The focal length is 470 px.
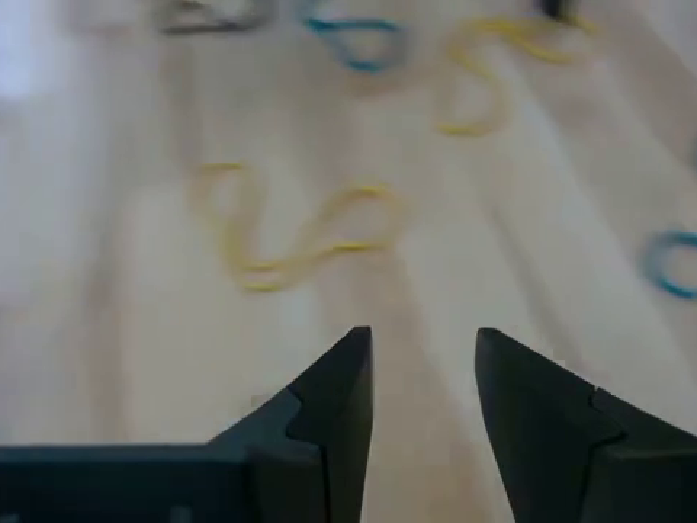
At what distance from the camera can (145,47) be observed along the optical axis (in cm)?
31.7

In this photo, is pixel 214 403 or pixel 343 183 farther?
pixel 343 183

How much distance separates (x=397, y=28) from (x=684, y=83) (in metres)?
0.157

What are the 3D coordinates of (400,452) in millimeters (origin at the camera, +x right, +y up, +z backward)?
(20, -74, -180)

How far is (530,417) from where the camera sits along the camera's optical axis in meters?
0.074

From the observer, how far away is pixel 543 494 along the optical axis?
70 mm

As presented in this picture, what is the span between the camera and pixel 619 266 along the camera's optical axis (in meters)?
0.190

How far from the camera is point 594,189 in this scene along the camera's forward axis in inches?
8.15

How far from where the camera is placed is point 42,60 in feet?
1.095

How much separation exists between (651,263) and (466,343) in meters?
0.085

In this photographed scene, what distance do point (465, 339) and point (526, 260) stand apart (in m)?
0.045

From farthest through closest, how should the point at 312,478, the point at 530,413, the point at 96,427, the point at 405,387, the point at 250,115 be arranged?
the point at 250,115, the point at 96,427, the point at 405,387, the point at 530,413, the point at 312,478

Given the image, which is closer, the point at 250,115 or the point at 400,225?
the point at 400,225

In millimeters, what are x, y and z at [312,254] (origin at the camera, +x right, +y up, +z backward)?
(-16, 3, -225)

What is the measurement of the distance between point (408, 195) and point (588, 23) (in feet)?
0.471

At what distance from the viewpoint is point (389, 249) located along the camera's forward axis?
0.217 m

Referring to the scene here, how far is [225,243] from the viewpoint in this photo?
23.8 cm
